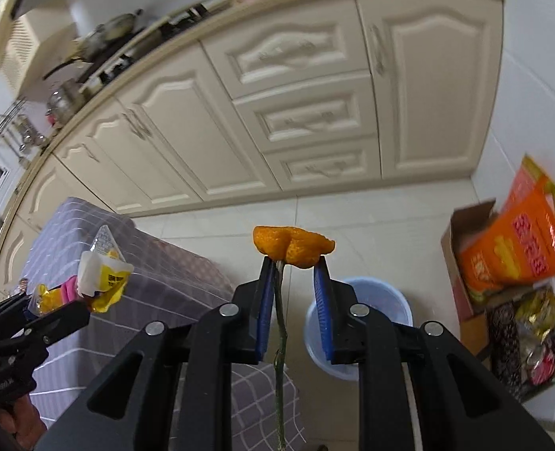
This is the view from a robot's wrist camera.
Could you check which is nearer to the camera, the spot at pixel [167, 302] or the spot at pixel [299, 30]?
The spot at pixel [167, 302].
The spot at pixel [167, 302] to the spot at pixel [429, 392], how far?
30.9 cm.
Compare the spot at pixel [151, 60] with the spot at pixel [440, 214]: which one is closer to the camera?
The spot at pixel [151, 60].
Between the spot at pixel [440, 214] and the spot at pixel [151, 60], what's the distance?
112.3 cm.
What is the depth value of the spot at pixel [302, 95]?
60.7 cm.
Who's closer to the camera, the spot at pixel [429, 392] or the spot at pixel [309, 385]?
The spot at pixel [429, 392].
